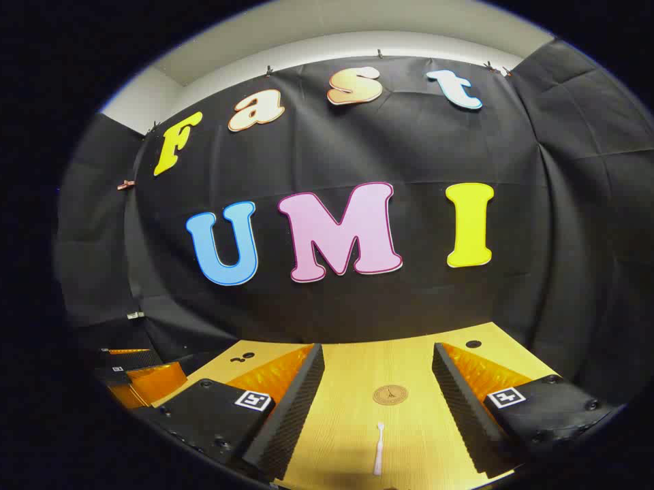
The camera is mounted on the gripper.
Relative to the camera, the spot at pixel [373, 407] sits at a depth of 37.2 centimetres.
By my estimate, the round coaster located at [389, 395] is 40.8 centimetres from the camera.
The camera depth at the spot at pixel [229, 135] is 70.4 centimetres.
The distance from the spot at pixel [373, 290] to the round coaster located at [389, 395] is 37.0 centimetres.
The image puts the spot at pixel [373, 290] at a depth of 67.3 centimetres.
